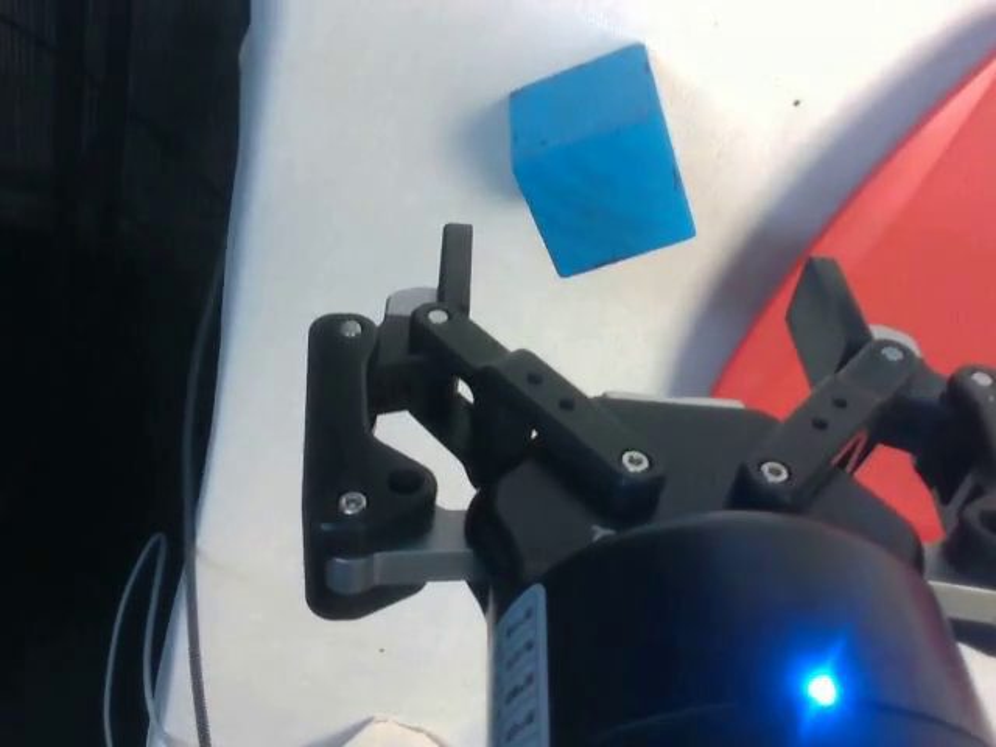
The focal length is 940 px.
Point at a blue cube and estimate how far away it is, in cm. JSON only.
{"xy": [599, 161], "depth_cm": 29.9}
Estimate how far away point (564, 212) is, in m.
0.312
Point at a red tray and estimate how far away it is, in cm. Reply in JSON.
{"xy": [934, 234], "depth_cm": 37.6}
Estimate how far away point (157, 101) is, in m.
1.066
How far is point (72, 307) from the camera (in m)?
1.151
